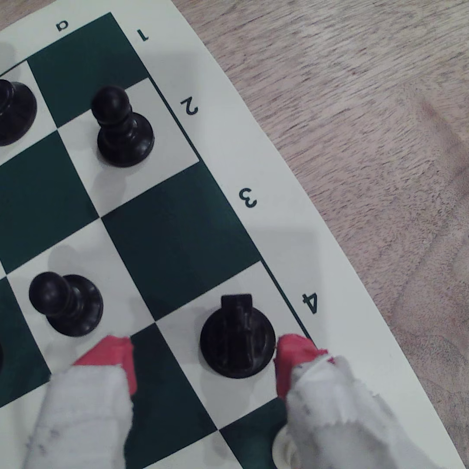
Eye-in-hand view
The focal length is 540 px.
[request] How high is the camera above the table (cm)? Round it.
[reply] about 16 cm
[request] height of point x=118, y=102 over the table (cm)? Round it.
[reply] about 3 cm
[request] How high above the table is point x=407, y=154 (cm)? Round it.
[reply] about 0 cm
